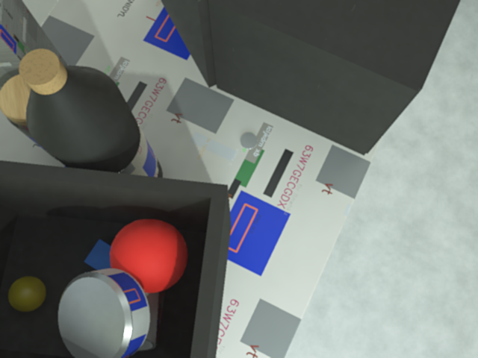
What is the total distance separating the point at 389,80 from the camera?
46.9cm

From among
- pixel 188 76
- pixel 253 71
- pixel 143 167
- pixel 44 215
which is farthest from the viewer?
pixel 188 76

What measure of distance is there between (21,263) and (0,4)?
12.64 inches

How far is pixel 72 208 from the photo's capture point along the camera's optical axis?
21.93 inches

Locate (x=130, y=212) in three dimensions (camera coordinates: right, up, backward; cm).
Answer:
(-12.4, -3.8, -53.8)

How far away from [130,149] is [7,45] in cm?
17.7

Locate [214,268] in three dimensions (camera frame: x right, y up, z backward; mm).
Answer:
(-21, -76, -401)

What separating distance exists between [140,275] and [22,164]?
148 millimetres

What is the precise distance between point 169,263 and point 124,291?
2.12 inches

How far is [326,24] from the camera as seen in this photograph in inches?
19.00

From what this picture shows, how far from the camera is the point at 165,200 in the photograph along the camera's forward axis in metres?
0.451

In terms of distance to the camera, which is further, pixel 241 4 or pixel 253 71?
pixel 253 71

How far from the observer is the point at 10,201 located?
555 mm

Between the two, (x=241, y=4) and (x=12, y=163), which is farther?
(x=241, y=4)

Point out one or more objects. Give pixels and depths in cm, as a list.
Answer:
- coin [249, 140]: 66.2 cm
- bottle [84, 118]: 39.2 cm

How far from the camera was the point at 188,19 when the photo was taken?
58.3cm

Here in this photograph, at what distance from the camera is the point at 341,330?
1179 mm

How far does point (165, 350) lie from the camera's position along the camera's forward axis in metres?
0.588
